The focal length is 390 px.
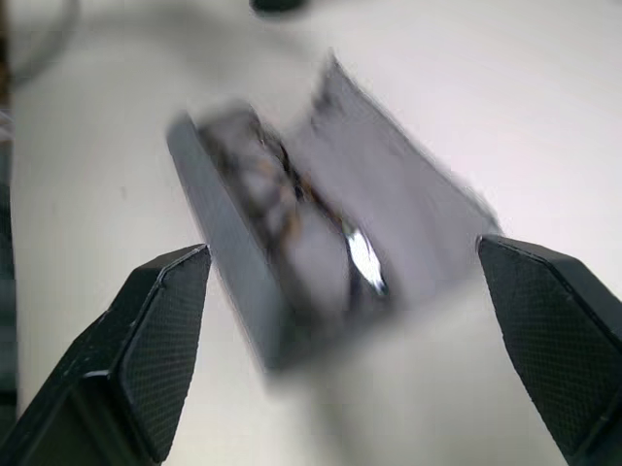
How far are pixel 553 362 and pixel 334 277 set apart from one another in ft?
0.361

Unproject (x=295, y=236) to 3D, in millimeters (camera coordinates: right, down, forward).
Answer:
(-5, 2, 189)

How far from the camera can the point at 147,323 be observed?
0.209ft

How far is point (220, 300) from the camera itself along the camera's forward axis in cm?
18.7

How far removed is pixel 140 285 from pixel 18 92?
31.6 centimetres

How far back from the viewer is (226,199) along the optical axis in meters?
0.186

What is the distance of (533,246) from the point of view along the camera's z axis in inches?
3.37

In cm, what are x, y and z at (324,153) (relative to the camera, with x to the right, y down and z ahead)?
(1.0, -4.7, 23.2)

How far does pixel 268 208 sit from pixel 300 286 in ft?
0.150

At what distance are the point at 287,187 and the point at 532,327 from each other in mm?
144

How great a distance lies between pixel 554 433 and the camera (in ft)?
0.234

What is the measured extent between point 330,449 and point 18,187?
235 mm

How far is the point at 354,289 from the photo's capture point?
0.173 meters

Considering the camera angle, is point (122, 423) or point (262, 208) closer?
point (122, 423)

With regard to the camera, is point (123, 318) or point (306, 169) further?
point (306, 169)

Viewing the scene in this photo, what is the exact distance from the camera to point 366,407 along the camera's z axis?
15.5cm

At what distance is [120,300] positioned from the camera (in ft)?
0.220

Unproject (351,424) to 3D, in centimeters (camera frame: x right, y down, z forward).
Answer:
(1.7, 7.6, 15.2)

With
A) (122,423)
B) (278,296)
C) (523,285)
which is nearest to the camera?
(122,423)

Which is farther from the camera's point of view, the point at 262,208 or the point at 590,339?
the point at 262,208

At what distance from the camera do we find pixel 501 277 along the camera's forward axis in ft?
0.298

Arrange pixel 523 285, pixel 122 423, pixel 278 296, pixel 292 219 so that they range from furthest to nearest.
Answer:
pixel 292 219 → pixel 278 296 → pixel 523 285 → pixel 122 423
